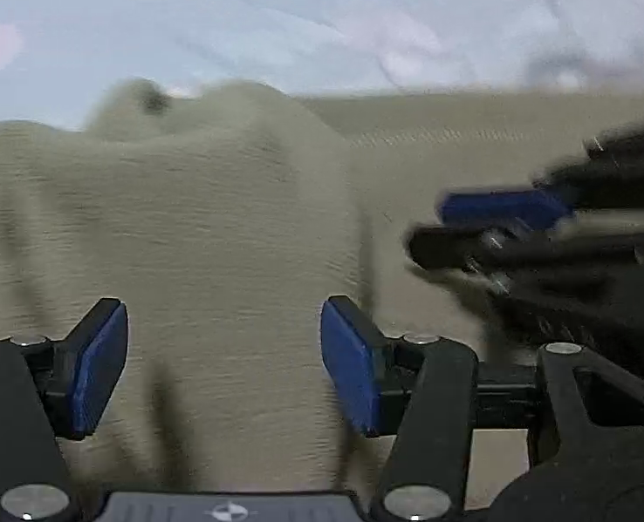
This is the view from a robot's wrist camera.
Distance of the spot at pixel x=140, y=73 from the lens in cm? The depth of the spot at pixel x=140, y=73 is 34.6cm.
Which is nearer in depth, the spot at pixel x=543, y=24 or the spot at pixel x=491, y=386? Of the spot at pixel x=543, y=24 and the spot at pixel x=491, y=386, the one in front from the camera's view is the spot at pixel x=491, y=386.
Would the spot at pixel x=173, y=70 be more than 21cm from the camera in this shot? yes
